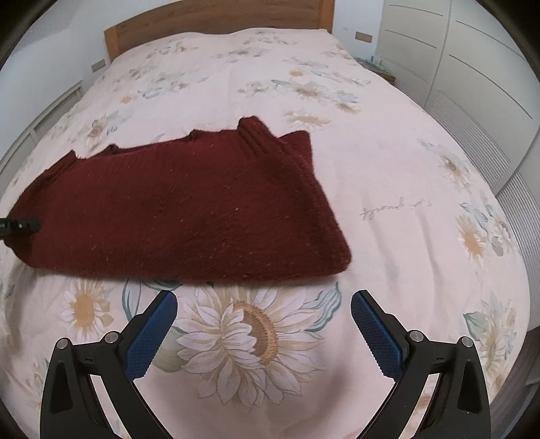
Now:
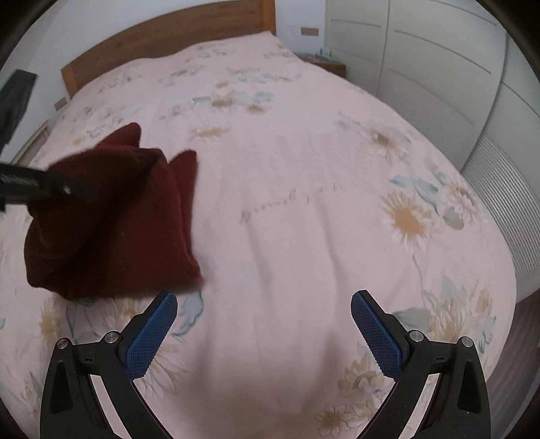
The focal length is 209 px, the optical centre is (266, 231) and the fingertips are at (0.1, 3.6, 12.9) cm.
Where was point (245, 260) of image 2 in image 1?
[373, 255]
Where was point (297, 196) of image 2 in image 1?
[405, 204]
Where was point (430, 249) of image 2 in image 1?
[485, 268]
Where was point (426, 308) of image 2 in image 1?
[484, 313]
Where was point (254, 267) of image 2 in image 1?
[382, 263]
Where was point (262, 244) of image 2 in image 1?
[386, 243]
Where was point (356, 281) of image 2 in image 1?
[448, 286]
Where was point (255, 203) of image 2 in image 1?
[375, 203]
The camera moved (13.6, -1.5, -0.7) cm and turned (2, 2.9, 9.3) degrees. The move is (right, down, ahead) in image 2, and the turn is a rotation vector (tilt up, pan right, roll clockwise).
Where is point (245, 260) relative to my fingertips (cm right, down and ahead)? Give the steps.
In image 1: (373, 255)
Lens distortion: too large to triangulate
Depth: about 21.9 cm
Right of the camera = (x - centre x) * depth / focal length = (245 - 266) * 21.9 / 209 = -2.2 cm
Down from the camera = (y - centre y) * depth / focal length = (260 - 231) * 21.9 / 209 = 3.0 cm
Offset = (right, down, depth) - fingertips = (-2.2, 3.0, 21.9) - (0.1, 3.6, 12.9) = (-2.3, -0.6, 9.0) cm
Between the fingers? no
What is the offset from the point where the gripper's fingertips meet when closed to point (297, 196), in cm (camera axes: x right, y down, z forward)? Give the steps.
In image 1: (405, 204)
Lens distortion: too large to triangulate
Depth: about 26.3 cm
Right of the camera: about 4.1 cm
Down from the camera: about -4.4 cm
Offset = (right, down, depth) - fingertips = (4.1, -4.4, 26.3) - (0.1, 3.6, 12.9) = (4.0, -8.0, 13.4) cm
Between the fingers? no
